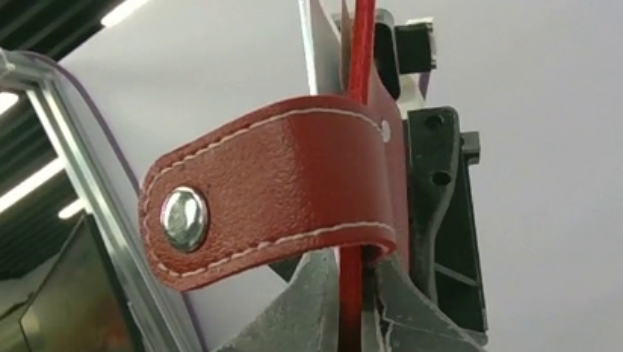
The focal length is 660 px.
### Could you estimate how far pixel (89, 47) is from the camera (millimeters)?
833 mm

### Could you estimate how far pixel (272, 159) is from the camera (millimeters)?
108 mm

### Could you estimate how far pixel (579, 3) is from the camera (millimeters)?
651 mm

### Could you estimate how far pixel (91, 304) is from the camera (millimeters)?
684 mm

